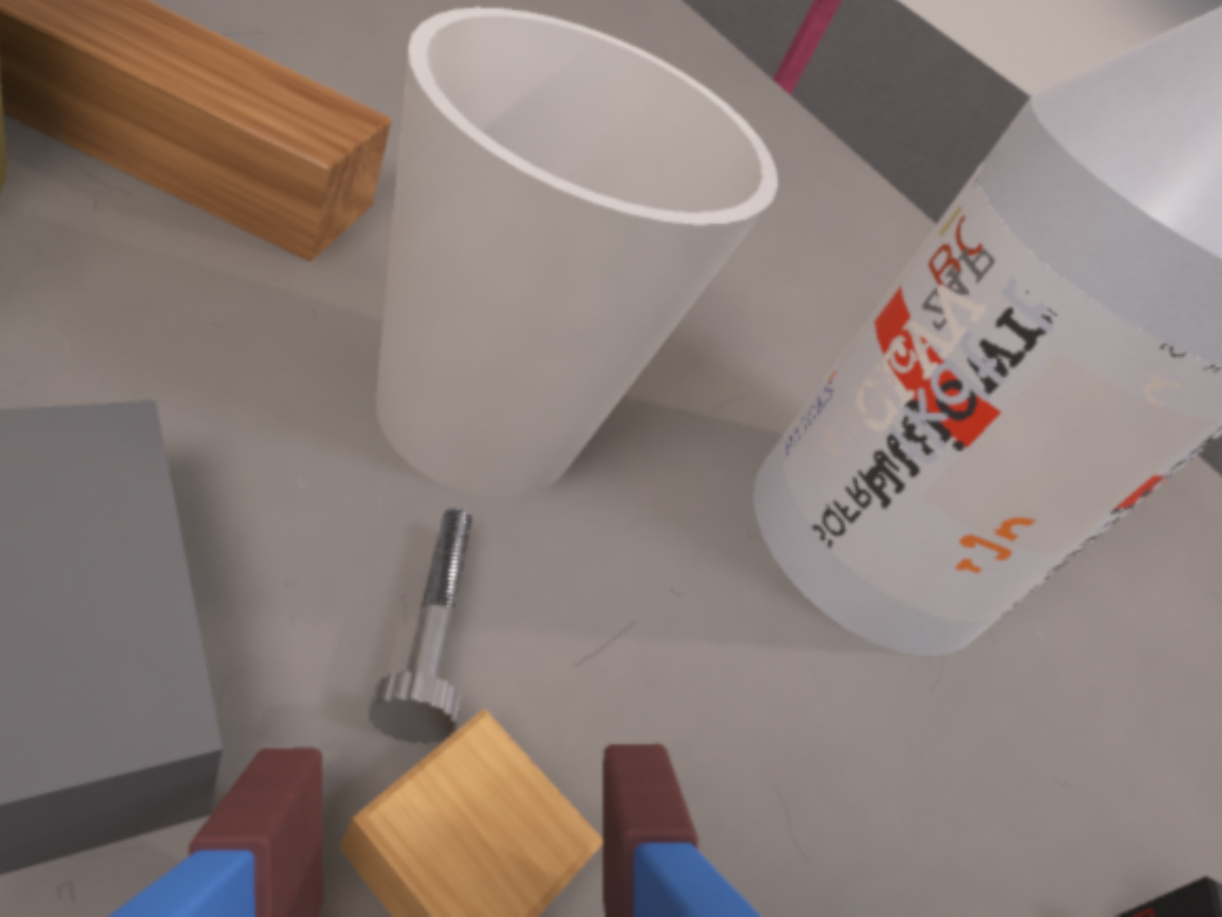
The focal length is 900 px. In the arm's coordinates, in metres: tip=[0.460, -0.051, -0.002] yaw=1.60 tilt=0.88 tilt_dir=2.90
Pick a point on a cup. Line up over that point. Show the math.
Cup: pixel (538, 254)
Going straight down, the gripper lands at: (459, 832)
Offset right in the picture ≈ -0.006 m, ignoring height (the point only appears right of the landing spot because of the viewpoint)
Offset up in the picture ≈ 0.068 m
Picture right, in the arm's axes = (cos(yaw), sin(yaw)) = (cos(1.60), sin(1.60)) = (-0.029, 1.000)
Picture up, in the arm's axes = (-sin(yaw), cos(yaw)) = (-1.000, -0.029)
Move = offset right × picture right + offset up × picture up = -0.006 × (-0.029, 1.000) + 0.068 × (-1.000, -0.029) = (-0.068, -0.008) m
Goal = tip + move = (0.460, -0.051) + (-0.068, -0.008) = (0.392, -0.059) m
Distance to move = √((-0.068)² + (-0.008)²) = 0.068 m
Already lined up (within 0.02 m)? 0.068 ≥ 0.02, so no
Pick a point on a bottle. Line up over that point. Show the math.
Bottle: pixel (1033, 353)
Going straight down, the gripper lands at: (459, 832)
Offset right in the picture ≈ 0.082 m
Offset up in the picture ≈ 0.066 m
Picture right, in the arm's axes = (cos(yaw), sin(yaw)) = (cos(1.60), sin(1.60)) = (-0.029, 1.000)
Picture up, in the arm's axes = (-sin(yaw), cos(yaw)) = (-1.000, -0.029)
Move = offset right × picture right + offset up × picture up = 0.082 × (-0.029, 1.000) + 0.066 × (-1.000, -0.029) = (-0.068, 0.080) m
Goal = tip + move = (0.460, -0.051) + (-0.068, 0.080) = (0.392, 0.029) m
Distance to move = √((-0.068)² + 0.080²) = 0.105 m
Already lined up (within 0.02 m)? 0.105 ≥ 0.02, so no
